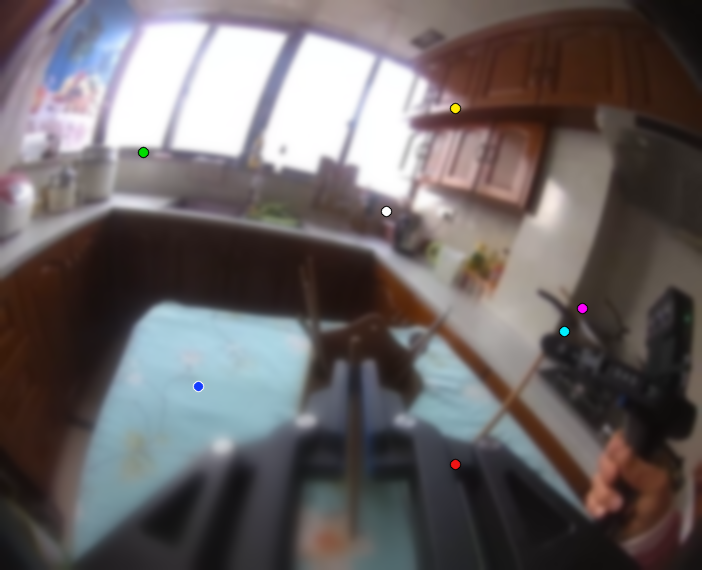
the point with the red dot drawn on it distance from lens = 6.4 centimetres
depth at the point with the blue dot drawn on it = 37.5 centimetres
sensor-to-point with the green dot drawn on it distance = 130.7 centimetres
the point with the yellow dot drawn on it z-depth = 115.0 centimetres
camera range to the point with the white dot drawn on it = 196.9 centimetres
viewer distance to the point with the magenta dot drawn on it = 76.9 centimetres
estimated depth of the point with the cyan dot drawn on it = 77.9 centimetres
